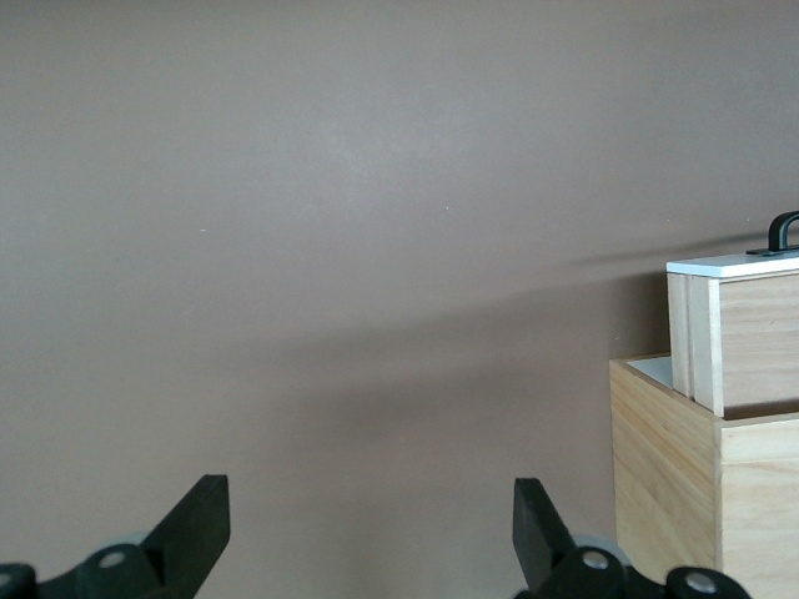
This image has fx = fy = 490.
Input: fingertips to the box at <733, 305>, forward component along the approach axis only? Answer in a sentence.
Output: Along the gripper's pointing direction, the box at <733, 305> lies ahead of the fingertips by 28.6 cm.
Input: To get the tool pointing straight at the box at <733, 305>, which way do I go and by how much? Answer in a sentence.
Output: Relative to where the gripper currently aims, the box at <733, 305> lies 31.6 cm to the right and 3.7 cm up.
